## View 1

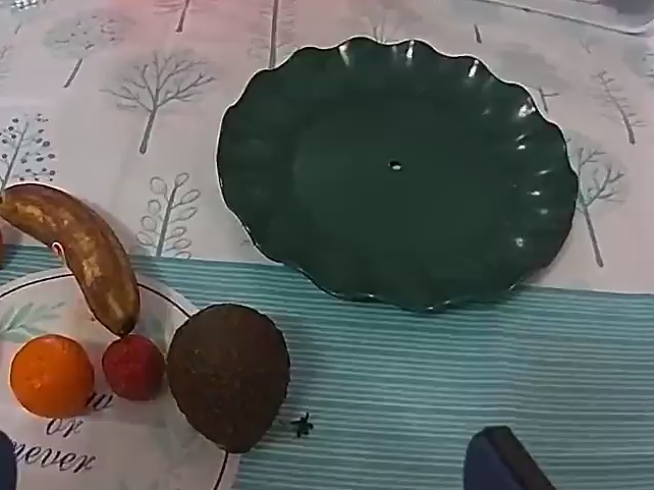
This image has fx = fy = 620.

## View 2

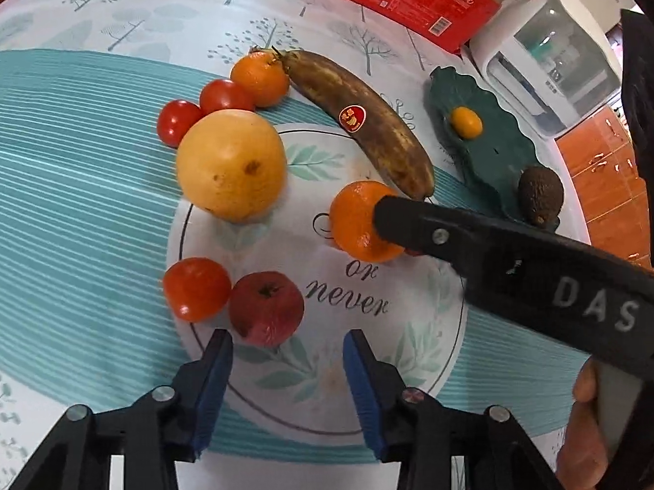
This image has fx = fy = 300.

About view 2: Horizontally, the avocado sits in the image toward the right.
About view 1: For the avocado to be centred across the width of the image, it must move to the right.
